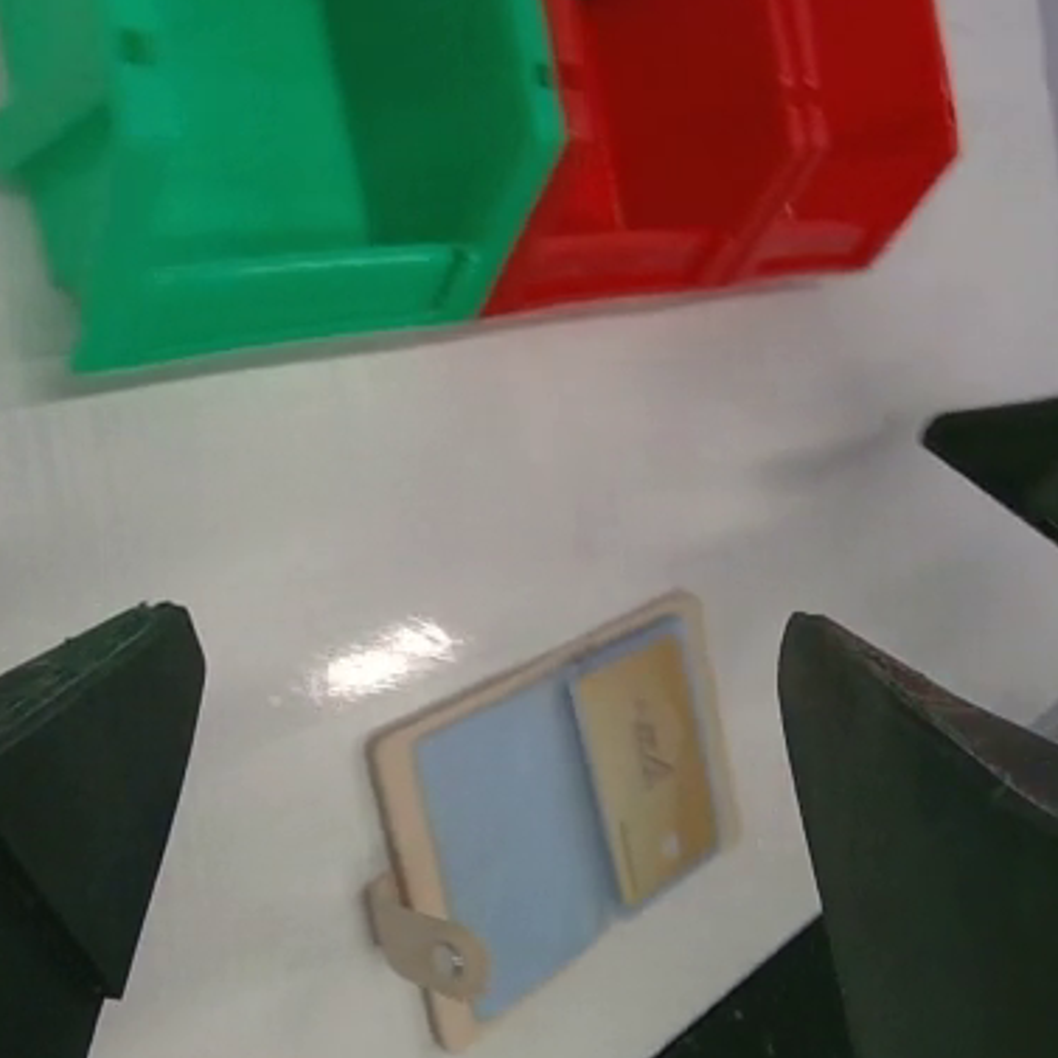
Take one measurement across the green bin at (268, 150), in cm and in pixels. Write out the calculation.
Physical span ~ 12.8 cm
Edges: (13, 97), (547, 45)
Span in the image = sqrt((547 - 13)**2 + (97 - 45)**2) = 537 px
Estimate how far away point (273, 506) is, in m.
0.309
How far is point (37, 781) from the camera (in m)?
0.102
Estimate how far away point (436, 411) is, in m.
0.350
